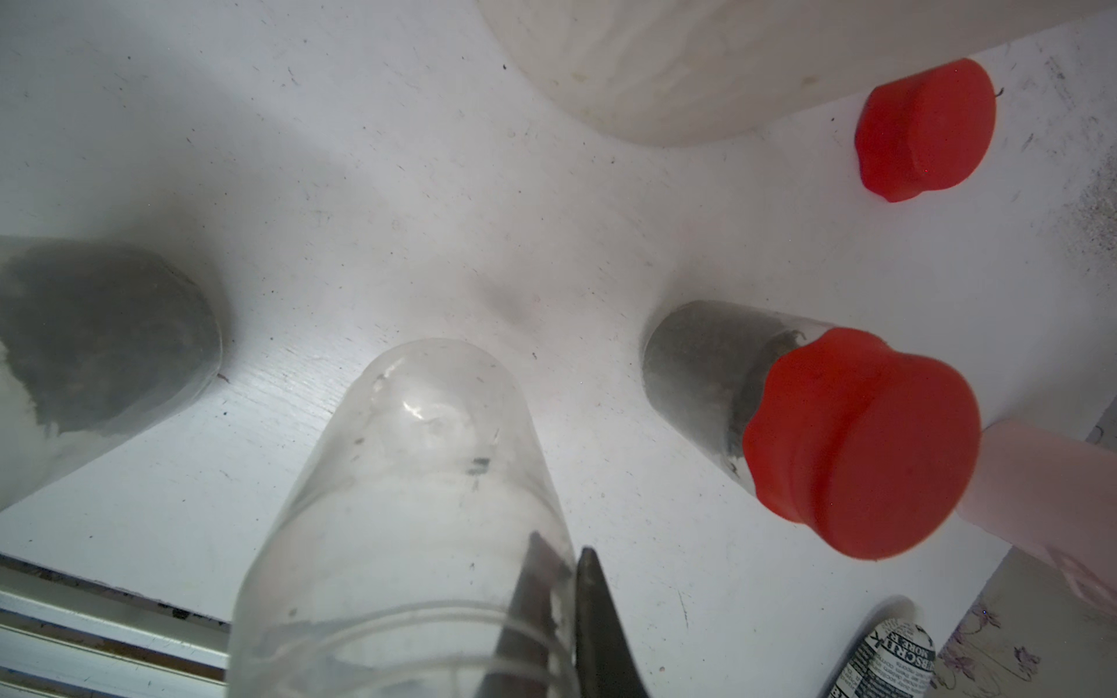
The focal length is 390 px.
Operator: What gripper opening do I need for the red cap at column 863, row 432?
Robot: 7.0 cm
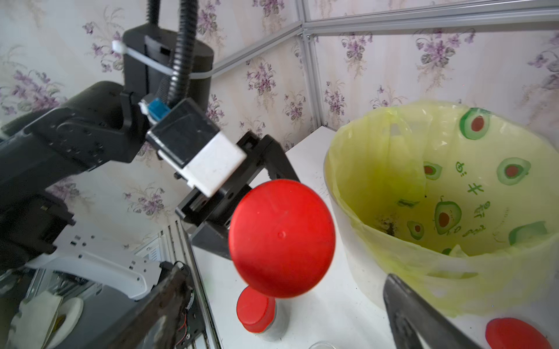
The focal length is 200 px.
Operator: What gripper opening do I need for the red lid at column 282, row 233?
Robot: 6.3 cm
